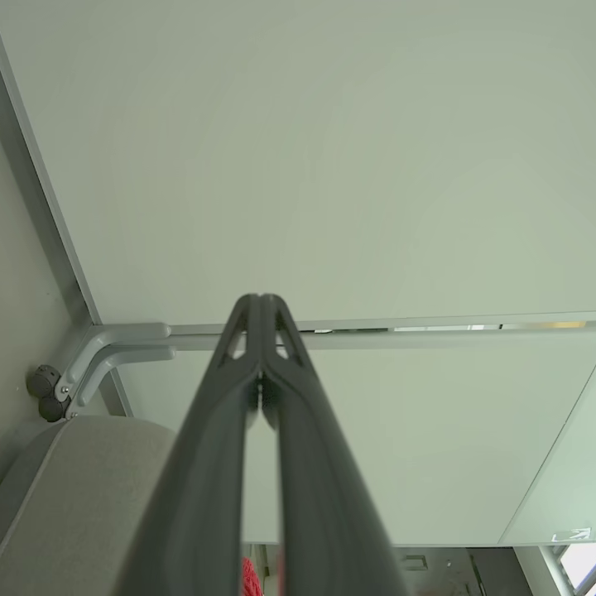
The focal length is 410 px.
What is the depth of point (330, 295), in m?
0.846
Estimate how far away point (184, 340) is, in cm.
93.7
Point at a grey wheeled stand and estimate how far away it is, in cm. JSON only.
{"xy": [105, 350], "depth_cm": 94.6}
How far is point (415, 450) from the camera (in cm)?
111.0
